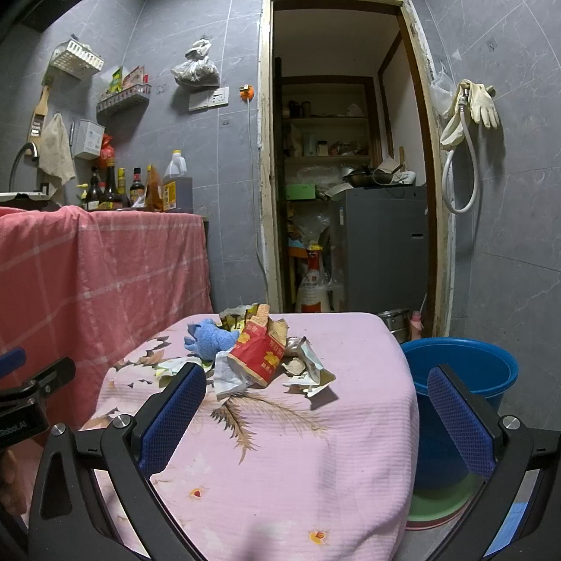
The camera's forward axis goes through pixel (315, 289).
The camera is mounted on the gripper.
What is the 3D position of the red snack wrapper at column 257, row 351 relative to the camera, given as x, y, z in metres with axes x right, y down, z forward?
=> -0.068, 0.078, 0.312
